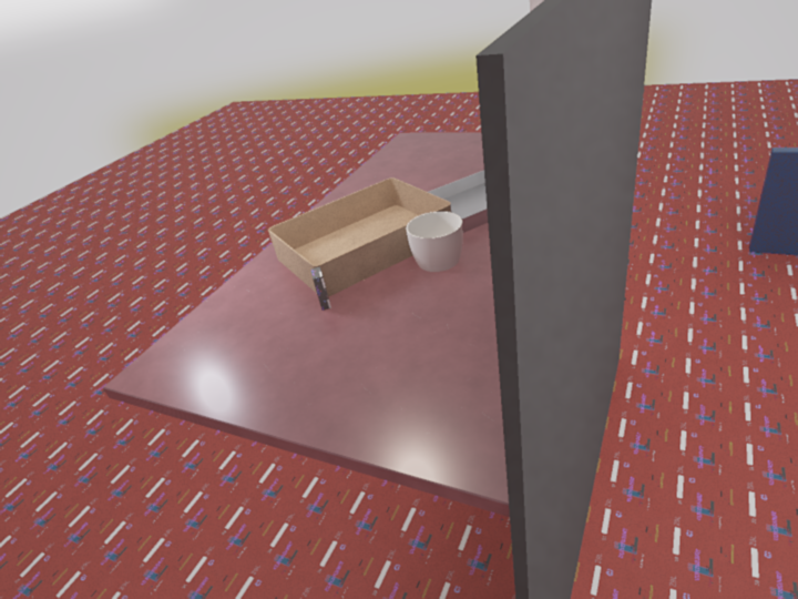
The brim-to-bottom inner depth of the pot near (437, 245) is 0.085 m.
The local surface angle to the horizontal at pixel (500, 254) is 90 deg.
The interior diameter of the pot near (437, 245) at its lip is 0.114 m.
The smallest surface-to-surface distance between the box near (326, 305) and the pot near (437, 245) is 0.197 m.
